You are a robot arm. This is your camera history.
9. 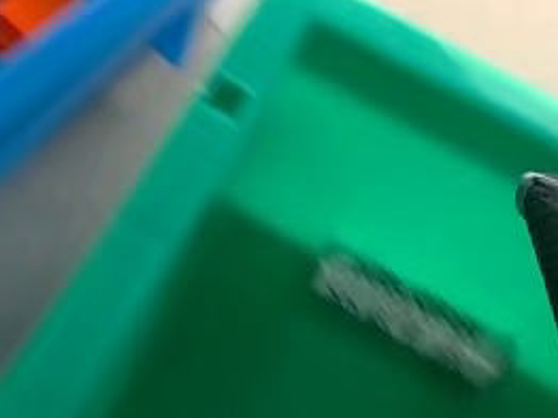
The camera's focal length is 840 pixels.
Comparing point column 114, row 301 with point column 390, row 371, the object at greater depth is point column 390, row 371.
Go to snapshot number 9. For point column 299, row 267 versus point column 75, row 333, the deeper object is point column 299, row 267.
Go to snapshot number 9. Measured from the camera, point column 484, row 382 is 20.1 cm away.
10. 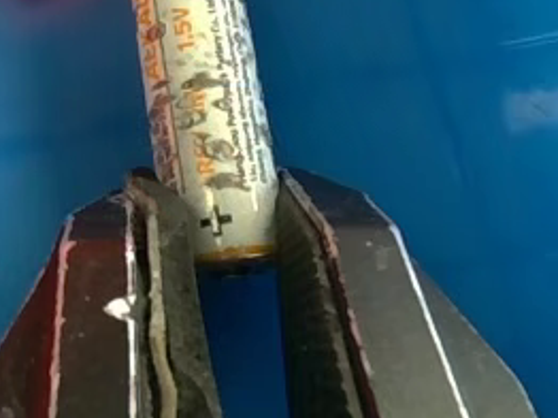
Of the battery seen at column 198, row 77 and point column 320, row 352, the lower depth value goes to point column 320, row 352.
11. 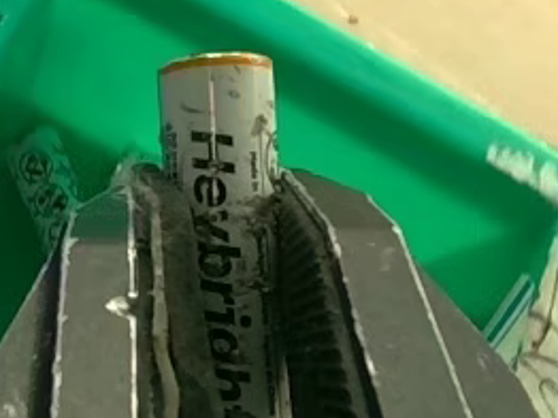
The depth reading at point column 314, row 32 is 14.8 cm.
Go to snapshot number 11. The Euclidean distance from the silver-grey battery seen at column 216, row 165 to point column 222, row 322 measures 1.7 cm.
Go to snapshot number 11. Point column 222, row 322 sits 9.4 cm from the camera.
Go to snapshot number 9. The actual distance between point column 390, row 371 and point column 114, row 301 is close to 8.8 cm.
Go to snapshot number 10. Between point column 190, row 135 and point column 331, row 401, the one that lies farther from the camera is point column 190, row 135.
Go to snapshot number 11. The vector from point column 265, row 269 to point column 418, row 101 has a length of 7.0 cm.
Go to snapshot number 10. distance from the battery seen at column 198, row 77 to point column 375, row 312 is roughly 3.6 cm
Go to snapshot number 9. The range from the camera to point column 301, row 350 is 19.7 cm.
